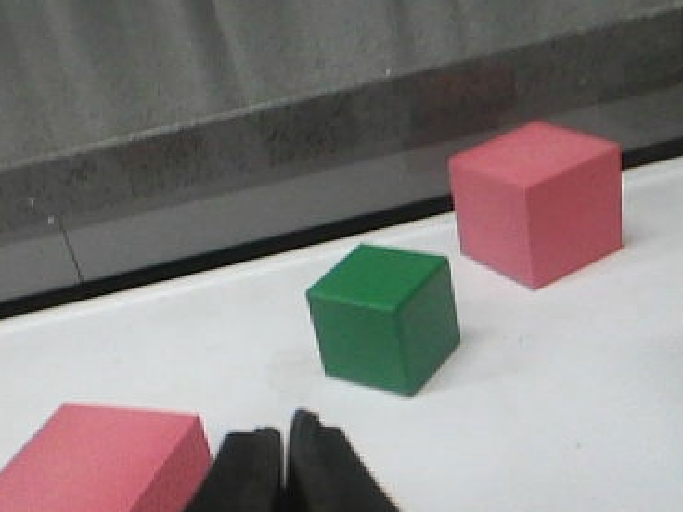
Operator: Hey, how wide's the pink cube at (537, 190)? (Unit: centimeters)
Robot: 8.1 centimeters
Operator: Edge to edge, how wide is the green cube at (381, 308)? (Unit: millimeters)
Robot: 64 millimeters
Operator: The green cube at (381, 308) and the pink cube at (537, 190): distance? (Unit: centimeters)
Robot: 10.8 centimeters
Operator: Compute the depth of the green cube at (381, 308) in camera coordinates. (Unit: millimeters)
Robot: 380 millimeters
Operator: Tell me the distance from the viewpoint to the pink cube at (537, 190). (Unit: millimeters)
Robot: 430 millimeters
